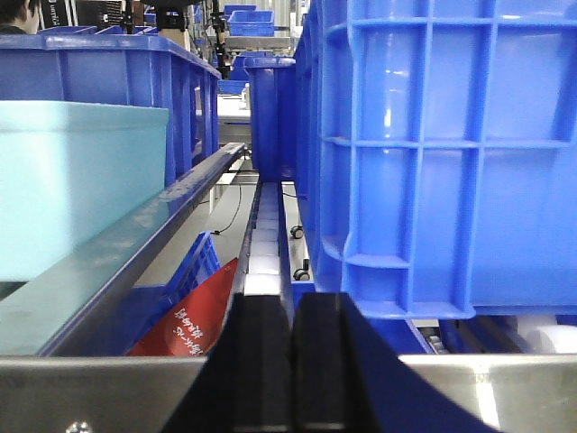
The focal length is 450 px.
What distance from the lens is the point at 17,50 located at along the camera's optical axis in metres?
0.442

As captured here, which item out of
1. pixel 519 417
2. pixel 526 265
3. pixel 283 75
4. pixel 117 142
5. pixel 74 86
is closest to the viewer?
pixel 519 417

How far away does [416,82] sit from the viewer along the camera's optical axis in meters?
0.207

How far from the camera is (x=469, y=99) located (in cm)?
21.0

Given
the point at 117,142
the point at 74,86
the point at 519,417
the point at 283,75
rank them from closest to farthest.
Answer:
1. the point at 519,417
2. the point at 117,142
3. the point at 74,86
4. the point at 283,75

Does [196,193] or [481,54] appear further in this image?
[196,193]

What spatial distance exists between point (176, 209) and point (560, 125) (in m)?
0.306

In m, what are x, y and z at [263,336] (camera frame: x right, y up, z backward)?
(-0.005, -0.027, -0.090)

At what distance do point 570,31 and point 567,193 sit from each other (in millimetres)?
76

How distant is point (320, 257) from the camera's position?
0.257m

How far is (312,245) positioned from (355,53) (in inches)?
5.56

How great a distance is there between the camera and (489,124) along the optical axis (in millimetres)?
214

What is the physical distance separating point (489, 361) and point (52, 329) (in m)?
0.182

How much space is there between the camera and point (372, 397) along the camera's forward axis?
68mm

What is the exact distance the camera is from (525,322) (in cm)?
25.6

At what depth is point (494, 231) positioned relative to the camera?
0.744 feet

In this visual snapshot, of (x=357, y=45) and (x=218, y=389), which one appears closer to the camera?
(x=218, y=389)

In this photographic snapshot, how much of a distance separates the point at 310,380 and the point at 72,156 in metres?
0.237

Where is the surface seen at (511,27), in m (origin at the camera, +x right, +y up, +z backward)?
(0.100, 0.078, -0.201)

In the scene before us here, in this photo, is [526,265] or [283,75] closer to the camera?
[526,265]

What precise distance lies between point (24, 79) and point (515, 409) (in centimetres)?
49.0

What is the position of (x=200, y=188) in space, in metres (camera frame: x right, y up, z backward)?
(-0.105, 0.016, -0.536)

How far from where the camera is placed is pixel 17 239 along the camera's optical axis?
0.854ft
